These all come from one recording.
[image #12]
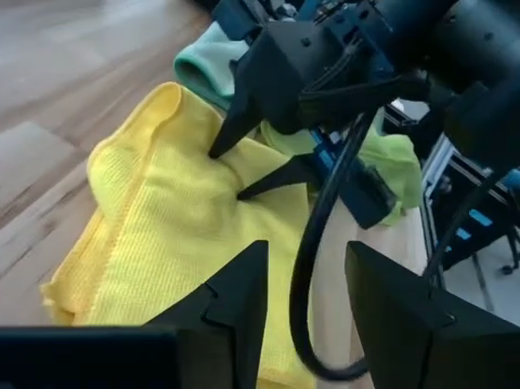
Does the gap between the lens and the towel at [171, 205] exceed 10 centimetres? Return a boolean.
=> true
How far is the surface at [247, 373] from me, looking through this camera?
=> 7.2 centimetres
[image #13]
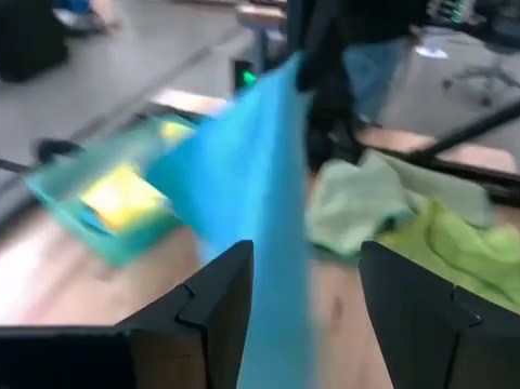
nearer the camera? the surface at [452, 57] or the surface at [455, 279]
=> the surface at [455, 279]
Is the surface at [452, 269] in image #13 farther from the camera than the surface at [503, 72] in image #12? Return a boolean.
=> true
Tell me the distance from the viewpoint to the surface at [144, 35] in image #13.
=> 392.4 centimetres
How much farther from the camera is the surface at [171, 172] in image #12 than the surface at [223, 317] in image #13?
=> 18.2 centimetres
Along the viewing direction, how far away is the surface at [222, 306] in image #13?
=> 6.7 centimetres
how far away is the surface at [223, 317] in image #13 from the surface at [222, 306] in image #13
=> 0.3 centimetres
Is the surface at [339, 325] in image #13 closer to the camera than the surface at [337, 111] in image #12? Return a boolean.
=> false
